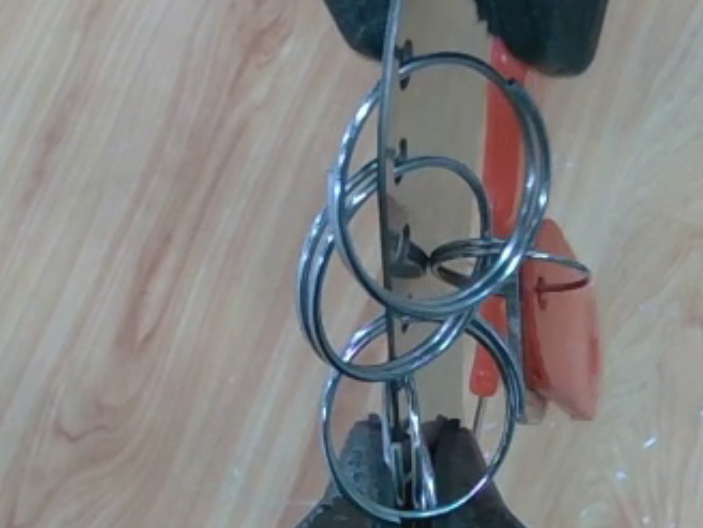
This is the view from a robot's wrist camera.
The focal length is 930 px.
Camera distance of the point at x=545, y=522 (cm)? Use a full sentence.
Measured from the camera, the point at x=545, y=522 is 29.3 centimeters away.
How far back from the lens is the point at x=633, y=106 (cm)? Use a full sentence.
In this image, the depth of the point at x=633, y=106 is roughly 33.3 centimeters.
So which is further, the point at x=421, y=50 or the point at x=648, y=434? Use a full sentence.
For the point at x=421, y=50 versus the point at x=648, y=434, the deeper object is the point at x=648, y=434.
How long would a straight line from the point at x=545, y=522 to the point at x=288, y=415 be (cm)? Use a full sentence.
The Euclidean distance from the point at x=545, y=522 to the point at x=288, y=415 measures 10.1 centimeters.
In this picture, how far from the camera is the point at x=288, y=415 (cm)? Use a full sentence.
The distance from the camera to the point at x=288, y=415 is 33.7 centimeters.
